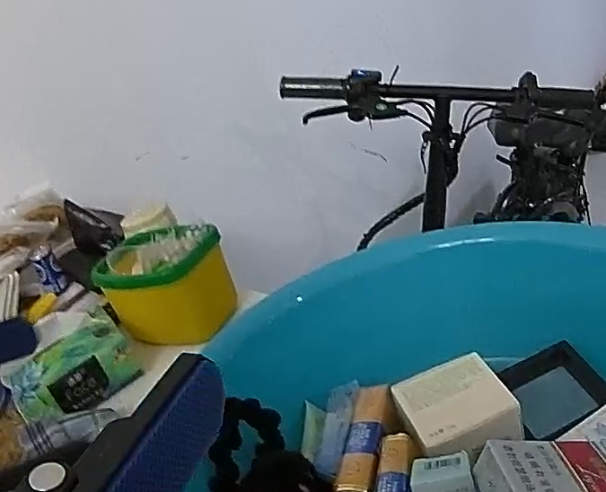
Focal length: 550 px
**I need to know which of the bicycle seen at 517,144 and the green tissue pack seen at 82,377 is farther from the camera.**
The bicycle

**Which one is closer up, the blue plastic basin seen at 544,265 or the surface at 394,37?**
The blue plastic basin seen at 544,265

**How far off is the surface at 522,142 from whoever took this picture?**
113.4 cm

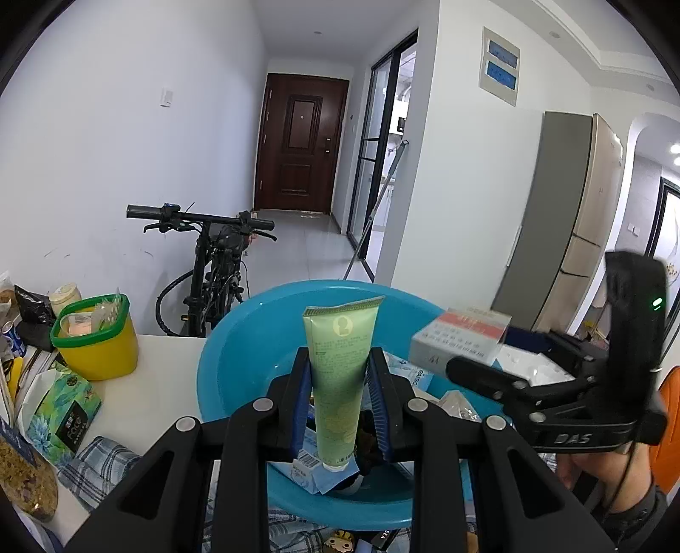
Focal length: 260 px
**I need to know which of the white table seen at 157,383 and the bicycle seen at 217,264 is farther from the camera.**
The bicycle

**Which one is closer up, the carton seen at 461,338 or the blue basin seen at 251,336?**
The carton

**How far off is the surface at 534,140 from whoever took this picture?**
120.7 cm

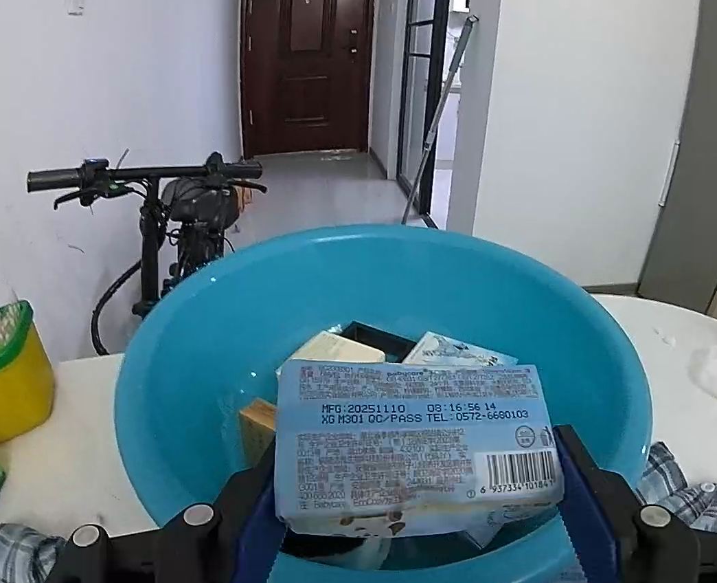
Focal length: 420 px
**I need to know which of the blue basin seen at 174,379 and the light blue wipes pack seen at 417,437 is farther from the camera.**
The blue basin

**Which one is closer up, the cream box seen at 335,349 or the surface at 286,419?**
The surface at 286,419

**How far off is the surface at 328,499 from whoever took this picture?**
8.4 cm

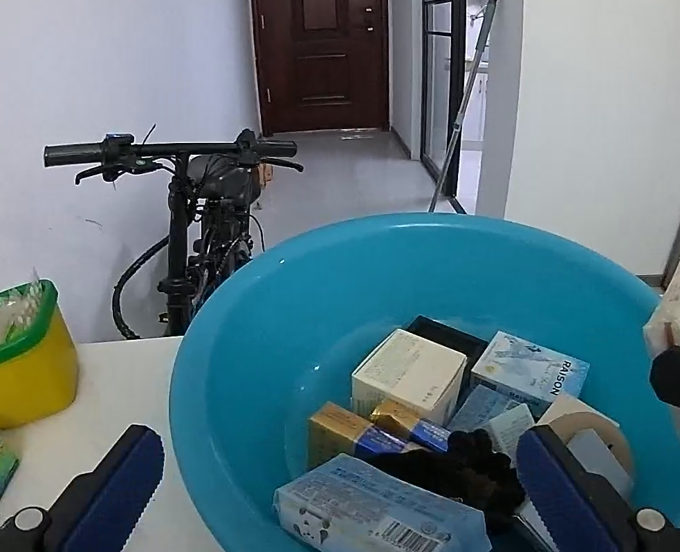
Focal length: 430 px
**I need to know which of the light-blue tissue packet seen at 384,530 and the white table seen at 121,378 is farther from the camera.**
The white table

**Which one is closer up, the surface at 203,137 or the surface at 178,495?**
The surface at 178,495

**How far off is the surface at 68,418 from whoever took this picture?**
30.6 cm

